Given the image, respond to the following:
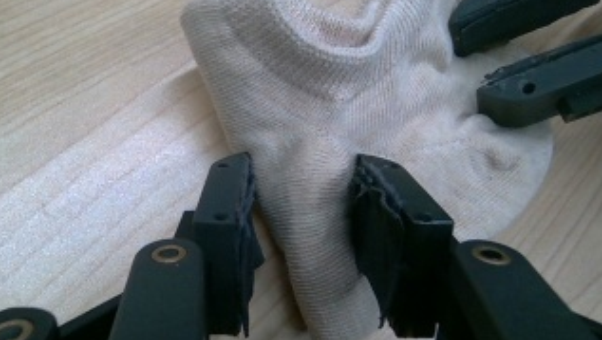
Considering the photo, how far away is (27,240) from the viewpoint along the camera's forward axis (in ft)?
0.299

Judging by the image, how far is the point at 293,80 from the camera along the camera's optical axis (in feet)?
0.314

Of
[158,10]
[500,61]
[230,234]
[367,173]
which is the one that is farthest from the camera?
[500,61]

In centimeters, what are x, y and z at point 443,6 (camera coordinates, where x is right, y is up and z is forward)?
(4.4, 5.1, 13.5)

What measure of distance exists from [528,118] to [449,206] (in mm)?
40

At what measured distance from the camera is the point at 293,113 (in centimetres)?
9.6

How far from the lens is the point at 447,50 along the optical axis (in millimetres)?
129

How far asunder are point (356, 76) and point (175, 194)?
0.054 metres

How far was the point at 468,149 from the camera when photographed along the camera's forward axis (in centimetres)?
11.4

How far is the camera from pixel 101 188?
100 mm

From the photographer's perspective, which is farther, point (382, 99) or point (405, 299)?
point (382, 99)

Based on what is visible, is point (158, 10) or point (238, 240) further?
point (158, 10)

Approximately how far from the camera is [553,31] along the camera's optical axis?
0.557 feet

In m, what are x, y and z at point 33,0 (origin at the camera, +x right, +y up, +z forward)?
(-0.073, 0.046, 0.107)

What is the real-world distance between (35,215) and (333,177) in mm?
72

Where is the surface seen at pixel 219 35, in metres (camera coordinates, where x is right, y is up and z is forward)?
(-0.018, 0.030, 0.092)

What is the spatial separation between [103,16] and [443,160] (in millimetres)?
101

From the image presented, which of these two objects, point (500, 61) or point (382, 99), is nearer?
point (382, 99)

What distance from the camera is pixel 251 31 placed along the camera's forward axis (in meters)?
0.091

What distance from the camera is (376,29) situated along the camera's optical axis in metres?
0.103

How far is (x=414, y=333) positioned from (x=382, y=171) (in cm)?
3.2

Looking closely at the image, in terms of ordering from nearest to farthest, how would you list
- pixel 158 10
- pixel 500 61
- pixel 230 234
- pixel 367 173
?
1. pixel 230 234
2. pixel 367 173
3. pixel 158 10
4. pixel 500 61

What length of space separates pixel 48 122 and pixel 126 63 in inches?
1.02
